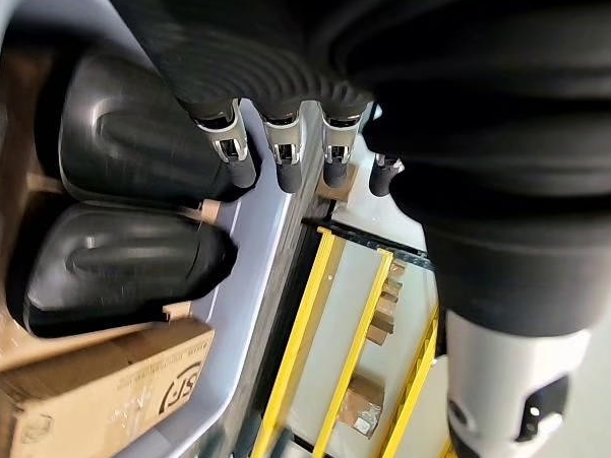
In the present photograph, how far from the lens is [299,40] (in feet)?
0.227

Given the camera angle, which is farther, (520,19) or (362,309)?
(362,309)

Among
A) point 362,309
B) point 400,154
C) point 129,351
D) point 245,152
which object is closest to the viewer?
point 400,154

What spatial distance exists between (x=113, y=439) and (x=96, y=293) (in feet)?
0.614

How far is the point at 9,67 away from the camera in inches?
10.68

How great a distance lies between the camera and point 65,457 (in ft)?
1.036

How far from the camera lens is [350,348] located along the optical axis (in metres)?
1.295

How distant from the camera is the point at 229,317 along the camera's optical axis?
0.535 metres

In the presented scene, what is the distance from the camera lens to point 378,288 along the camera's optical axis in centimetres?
127.5

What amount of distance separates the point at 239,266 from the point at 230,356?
0.157 meters

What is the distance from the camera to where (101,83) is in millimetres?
290

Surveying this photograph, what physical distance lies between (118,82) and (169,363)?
345 mm

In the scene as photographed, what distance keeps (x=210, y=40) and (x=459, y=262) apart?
7.1cm

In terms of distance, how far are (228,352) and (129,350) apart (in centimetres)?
18.0

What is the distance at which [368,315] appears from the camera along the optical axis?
127.6 cm

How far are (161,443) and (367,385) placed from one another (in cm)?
107.3

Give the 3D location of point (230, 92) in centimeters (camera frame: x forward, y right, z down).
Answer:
(9.5, -2.2, -3.9)

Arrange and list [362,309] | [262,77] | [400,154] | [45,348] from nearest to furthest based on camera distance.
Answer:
[400,154] < [262,77] < [45,348] < [362,309]

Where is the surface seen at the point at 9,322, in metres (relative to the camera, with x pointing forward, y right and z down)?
(0.301, -0.285, 0.090)

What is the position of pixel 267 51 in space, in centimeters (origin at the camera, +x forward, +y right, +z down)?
(7.5, -0.8, -4.0)

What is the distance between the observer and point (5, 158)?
28.5cm

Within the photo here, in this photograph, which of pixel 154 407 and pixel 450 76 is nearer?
pixel 450 76
